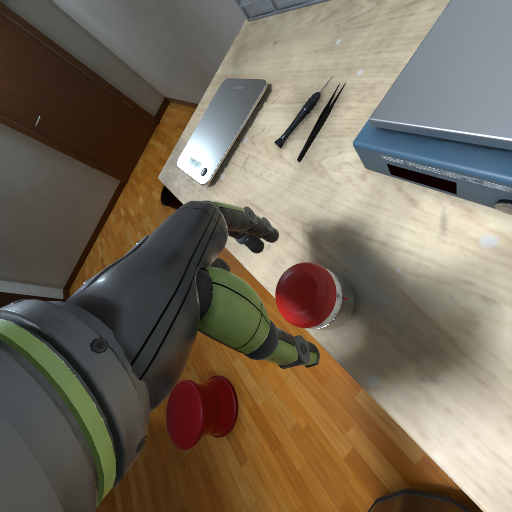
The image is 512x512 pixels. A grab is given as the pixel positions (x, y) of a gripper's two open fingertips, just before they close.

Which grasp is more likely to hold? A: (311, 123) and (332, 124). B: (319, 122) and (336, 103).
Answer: A

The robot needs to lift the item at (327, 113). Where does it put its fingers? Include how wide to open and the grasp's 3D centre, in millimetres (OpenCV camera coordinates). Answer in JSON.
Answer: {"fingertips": [[312, 123], [329, 124]], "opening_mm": 29, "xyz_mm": [91, -185, 337]}

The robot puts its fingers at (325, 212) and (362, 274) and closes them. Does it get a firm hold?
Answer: No

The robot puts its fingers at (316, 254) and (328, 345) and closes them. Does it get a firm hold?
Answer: Yes

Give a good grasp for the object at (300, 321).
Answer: [[302, 338], [327, 258]]

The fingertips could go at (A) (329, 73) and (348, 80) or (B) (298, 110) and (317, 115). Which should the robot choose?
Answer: B

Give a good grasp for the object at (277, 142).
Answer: [[295, 114], [310, 123]]

